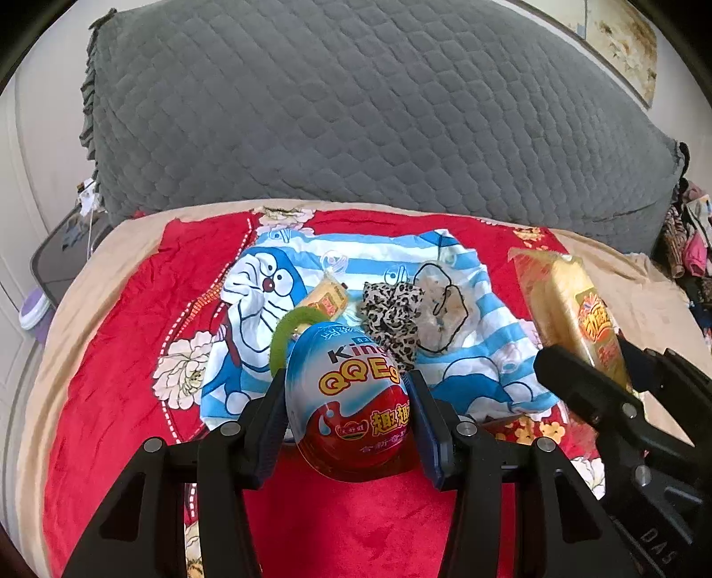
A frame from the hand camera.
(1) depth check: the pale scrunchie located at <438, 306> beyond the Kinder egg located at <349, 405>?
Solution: yep
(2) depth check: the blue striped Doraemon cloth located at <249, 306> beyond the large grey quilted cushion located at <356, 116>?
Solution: nope
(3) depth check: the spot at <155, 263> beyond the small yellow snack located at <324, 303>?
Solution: yep
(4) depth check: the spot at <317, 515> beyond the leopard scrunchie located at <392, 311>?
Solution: nope
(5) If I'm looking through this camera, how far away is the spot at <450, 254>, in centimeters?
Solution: Approximately 33.8 cm.
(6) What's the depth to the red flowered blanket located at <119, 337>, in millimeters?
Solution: Its depth is about 263 mm.
